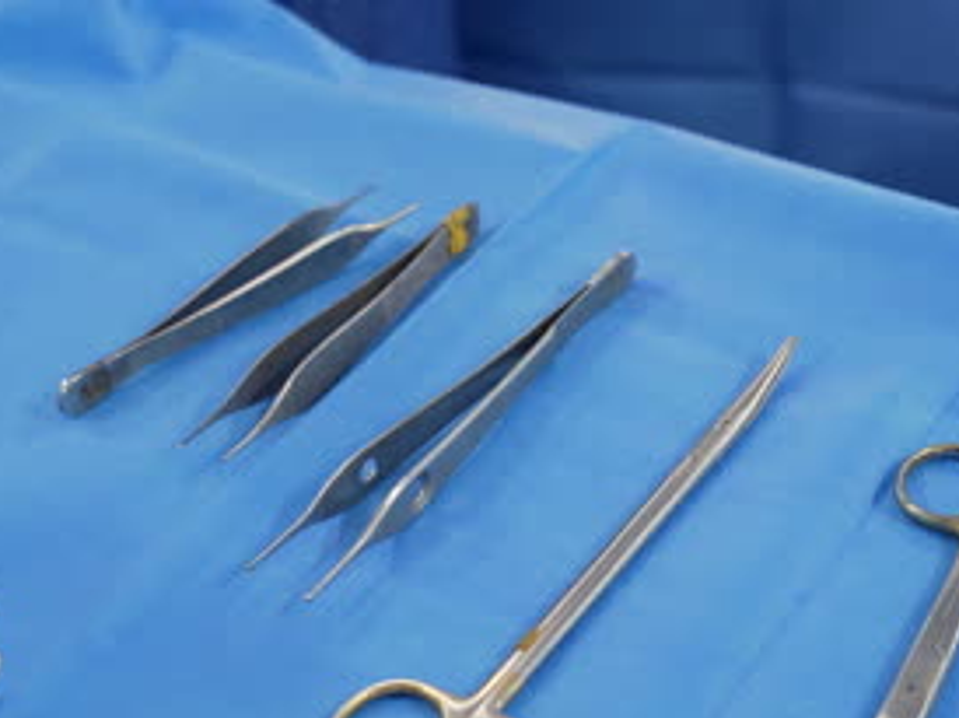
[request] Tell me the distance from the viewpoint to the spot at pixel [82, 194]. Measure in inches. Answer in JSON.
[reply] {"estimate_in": 33.9}
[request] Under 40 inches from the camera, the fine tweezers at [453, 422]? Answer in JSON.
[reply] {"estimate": true}
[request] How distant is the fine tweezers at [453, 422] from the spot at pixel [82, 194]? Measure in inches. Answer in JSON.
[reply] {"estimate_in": 7.6}
